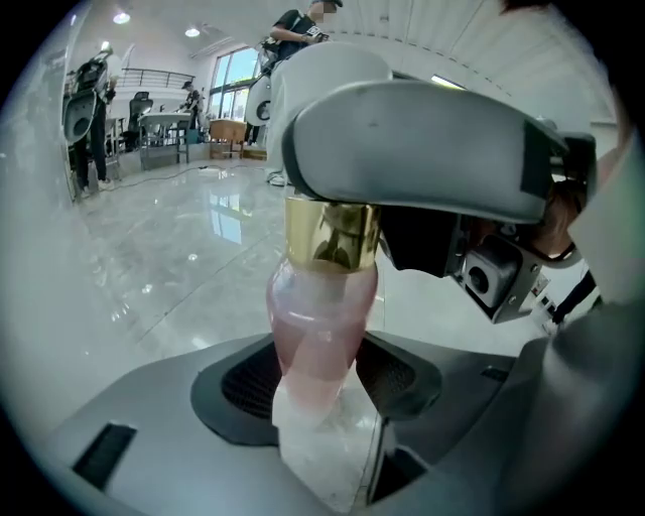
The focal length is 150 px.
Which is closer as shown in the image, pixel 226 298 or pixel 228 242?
pixel 226 298

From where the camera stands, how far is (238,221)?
535 millimetres

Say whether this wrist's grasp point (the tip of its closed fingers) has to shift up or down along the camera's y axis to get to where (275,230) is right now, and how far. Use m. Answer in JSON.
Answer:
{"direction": "up", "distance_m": 0.155}

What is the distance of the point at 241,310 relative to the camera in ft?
0.87

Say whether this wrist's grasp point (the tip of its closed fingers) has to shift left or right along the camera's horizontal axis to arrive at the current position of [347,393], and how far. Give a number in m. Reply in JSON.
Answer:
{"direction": "right", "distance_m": 0.035}

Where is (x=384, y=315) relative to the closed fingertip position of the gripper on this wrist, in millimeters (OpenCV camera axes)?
(143, 82, 218)

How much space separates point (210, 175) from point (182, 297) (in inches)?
52.56

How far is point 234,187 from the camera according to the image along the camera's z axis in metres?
0.87

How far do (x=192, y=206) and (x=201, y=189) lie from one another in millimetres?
296

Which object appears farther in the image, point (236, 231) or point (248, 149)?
point (248, 149)

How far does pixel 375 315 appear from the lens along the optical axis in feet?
1.06

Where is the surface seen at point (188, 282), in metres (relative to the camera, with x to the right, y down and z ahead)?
(-0.292, 0.055, 0.278)

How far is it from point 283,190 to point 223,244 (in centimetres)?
72.8

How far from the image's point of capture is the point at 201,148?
6.638 ft

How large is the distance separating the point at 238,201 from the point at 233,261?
1.605 feet

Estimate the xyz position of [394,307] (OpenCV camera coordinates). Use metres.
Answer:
(0.190, 0.126, 0.354)

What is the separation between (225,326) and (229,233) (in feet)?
1.09

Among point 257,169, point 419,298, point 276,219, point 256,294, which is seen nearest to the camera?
point 256,294

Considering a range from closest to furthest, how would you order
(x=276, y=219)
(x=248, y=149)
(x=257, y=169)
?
(x=276, y=219) → (x=257, y=169) → (x=248, y=149)

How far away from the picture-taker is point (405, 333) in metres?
0.30

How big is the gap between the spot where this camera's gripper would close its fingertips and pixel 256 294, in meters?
0.24

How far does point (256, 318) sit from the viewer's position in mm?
262

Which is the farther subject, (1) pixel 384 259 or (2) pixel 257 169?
(2) pixel 257 169

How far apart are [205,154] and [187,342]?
3.48 meters

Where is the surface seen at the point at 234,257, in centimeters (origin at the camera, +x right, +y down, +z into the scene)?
(-22.8, -0.2, 37.8)

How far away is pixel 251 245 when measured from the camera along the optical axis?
1.423ft

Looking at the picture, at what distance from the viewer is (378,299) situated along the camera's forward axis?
0.36 meters
